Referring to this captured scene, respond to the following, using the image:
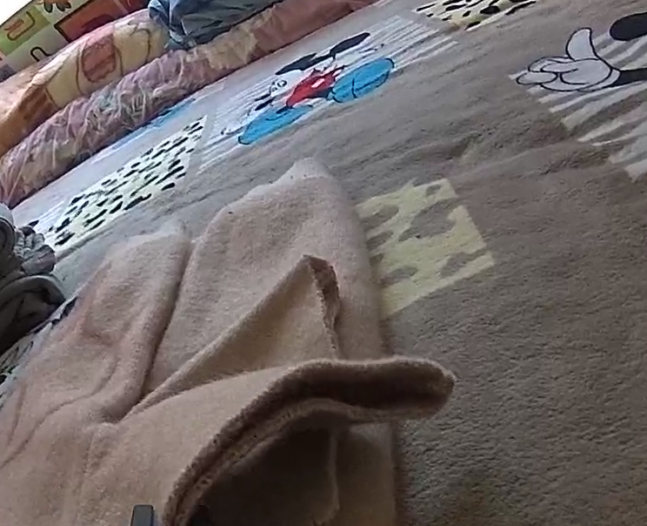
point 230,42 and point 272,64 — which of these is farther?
point 230,42

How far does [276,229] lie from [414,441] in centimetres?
17.4

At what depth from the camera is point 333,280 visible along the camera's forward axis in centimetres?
27.7

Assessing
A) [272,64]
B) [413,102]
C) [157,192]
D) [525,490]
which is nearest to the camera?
[525,490]

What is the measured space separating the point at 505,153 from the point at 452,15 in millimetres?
414

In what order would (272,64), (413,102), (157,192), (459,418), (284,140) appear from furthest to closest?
(272,64), (157,192), (284,140), (413,102), (459,418)

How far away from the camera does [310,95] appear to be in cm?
71.0

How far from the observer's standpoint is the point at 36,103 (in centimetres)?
132.6

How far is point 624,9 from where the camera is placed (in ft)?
1.553

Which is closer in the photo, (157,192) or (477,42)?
(477,42)

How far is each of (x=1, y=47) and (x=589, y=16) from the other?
1.579 m

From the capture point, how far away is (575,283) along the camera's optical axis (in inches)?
9.68

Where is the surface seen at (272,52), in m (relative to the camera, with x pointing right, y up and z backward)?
(-0.078, 0.387, -1.153)

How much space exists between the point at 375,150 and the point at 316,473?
1.090ft

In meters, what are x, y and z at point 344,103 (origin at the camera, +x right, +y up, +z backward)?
(0.025, 0.153, -0.612)

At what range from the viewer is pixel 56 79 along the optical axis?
1320mm

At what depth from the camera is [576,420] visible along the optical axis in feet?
0.627

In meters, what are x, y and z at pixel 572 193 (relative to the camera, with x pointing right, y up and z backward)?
(0.122, 0.036, -0.299)

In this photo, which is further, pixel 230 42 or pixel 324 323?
pixel 230 42

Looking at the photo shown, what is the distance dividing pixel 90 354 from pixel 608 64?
15.08 inches

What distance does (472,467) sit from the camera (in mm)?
196

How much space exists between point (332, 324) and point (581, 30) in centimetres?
38.3

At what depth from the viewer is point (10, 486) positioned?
0.227 meters
